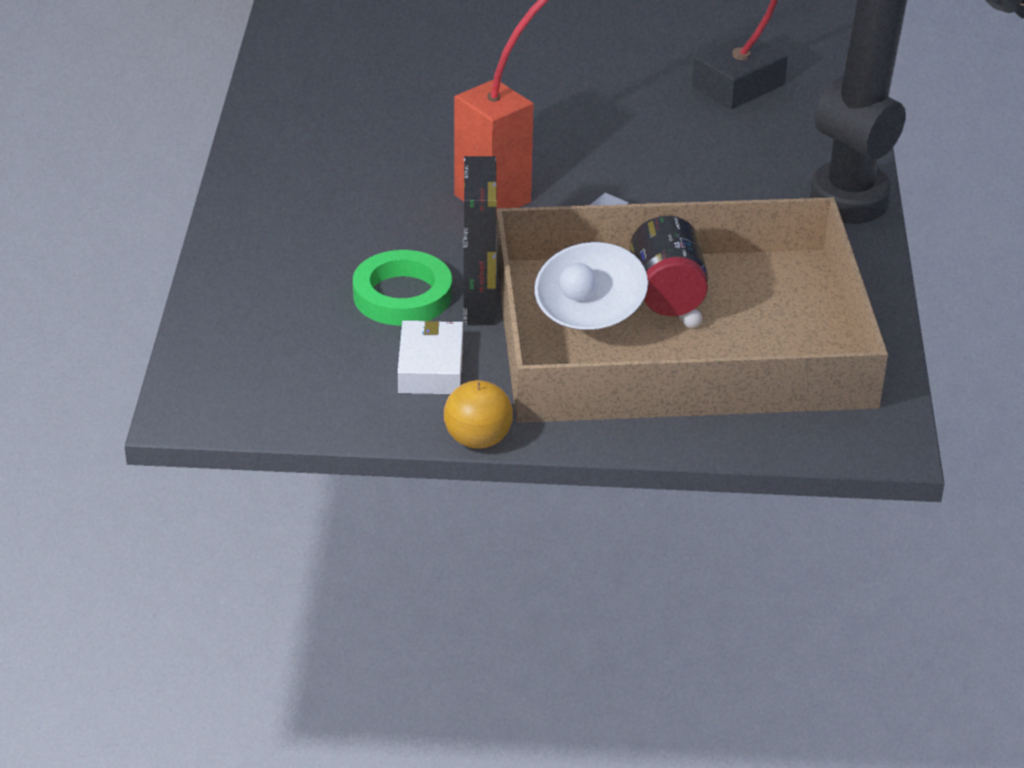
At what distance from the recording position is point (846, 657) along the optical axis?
3.30 m

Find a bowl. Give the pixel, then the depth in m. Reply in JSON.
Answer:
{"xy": [608, 295], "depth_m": 2.475}

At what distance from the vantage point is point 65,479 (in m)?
3.58

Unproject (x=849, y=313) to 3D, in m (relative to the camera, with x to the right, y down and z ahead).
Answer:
(0.387, -0.081, 2.506)

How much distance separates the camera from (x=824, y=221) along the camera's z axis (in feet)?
8.54

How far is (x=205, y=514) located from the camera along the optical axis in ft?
11.56

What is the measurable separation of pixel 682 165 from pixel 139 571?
1.18 meters

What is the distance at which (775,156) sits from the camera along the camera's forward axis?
279.1cm

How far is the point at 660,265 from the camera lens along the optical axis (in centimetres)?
244.5

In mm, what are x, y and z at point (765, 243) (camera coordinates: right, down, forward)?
(303, -168, 2615)

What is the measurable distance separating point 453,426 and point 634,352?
26.8cm

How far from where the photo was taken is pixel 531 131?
263.3 cm

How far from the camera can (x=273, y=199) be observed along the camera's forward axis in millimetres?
2699

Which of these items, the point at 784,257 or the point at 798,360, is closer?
the point at 798,360

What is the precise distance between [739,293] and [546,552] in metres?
1.00

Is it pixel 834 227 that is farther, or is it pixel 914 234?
pixel 914 234

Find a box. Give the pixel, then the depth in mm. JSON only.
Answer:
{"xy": [480, 239], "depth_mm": 2431}

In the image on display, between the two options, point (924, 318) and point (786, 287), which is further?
point (924, 318)

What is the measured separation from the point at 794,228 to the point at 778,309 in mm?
124
